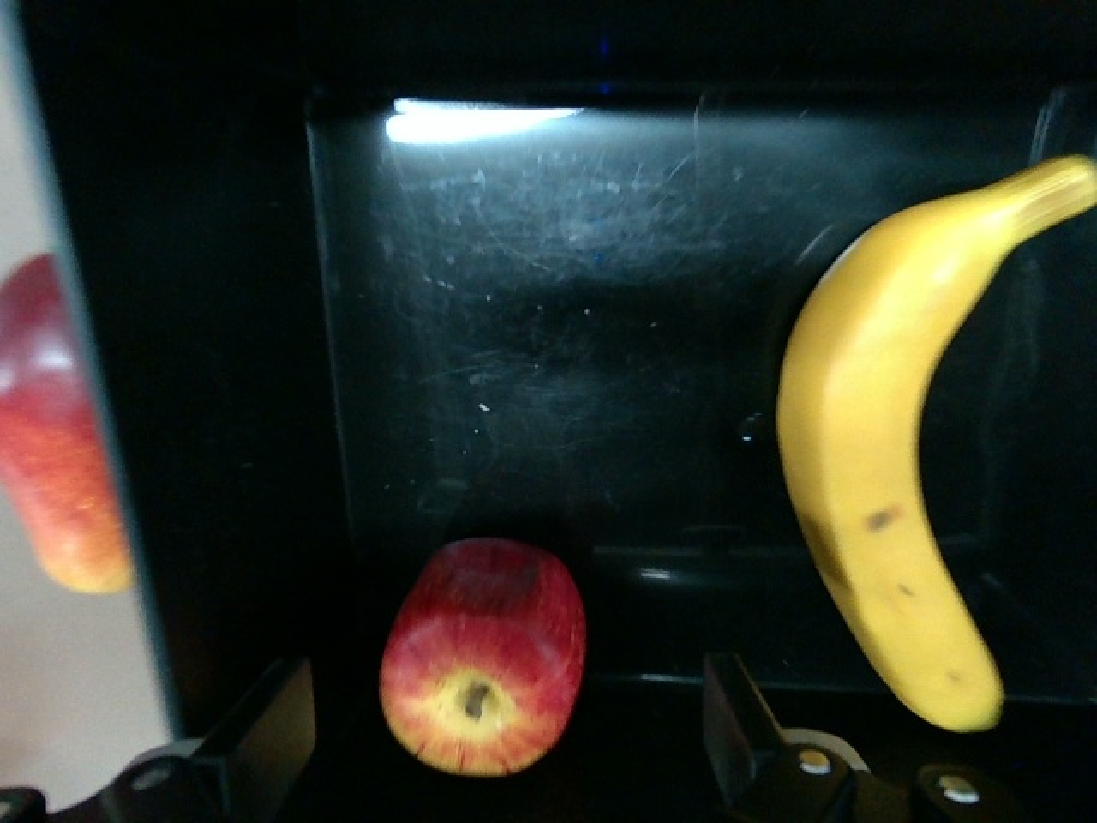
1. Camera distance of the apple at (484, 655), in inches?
About 7.7 in.
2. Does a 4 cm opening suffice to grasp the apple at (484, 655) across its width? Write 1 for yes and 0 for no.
0
